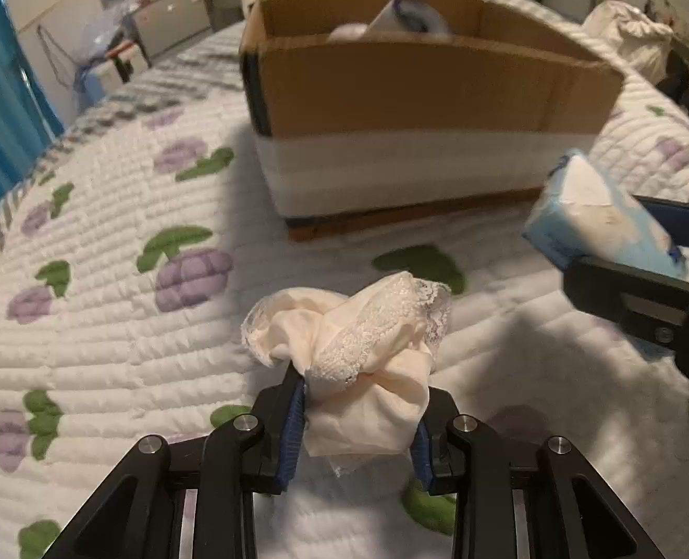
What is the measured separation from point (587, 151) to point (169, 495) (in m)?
0.263

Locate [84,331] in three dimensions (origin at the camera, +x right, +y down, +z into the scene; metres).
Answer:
(-0.154, 0.030, 0.142)

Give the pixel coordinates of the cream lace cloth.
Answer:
[356, 343]

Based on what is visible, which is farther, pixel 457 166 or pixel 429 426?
pixel 457 166

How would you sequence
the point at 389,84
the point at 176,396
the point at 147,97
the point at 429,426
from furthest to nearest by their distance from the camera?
the point at 147,97 → the point at 176,396 → the point at 389,84 → the point at 429,426

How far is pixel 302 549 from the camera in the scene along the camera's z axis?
97 mm

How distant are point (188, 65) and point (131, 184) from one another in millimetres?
265

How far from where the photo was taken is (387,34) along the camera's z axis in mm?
137

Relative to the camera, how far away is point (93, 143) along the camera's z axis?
0.766 ft

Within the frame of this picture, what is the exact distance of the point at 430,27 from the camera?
0.141 metres

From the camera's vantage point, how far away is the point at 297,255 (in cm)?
17.1

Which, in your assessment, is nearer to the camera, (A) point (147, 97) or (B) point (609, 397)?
(B) point (609, 397)

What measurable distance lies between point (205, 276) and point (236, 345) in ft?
0.151

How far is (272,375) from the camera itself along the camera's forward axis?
5.42 inches

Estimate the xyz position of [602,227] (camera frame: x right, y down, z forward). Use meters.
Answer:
(0.075, -0.016, 0.071)

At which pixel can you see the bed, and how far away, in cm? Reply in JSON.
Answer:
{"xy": [95, 348], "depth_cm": 13.8}

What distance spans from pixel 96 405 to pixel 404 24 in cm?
25.9

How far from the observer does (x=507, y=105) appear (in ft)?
0.381

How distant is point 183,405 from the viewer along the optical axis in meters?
0.131
